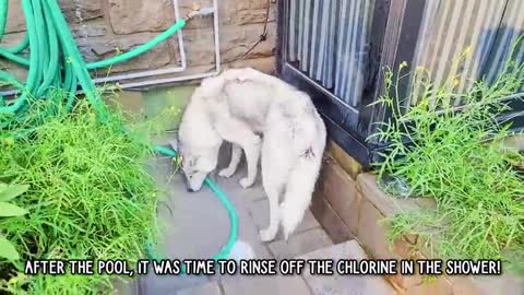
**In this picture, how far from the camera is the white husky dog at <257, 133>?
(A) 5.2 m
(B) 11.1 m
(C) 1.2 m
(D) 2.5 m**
D

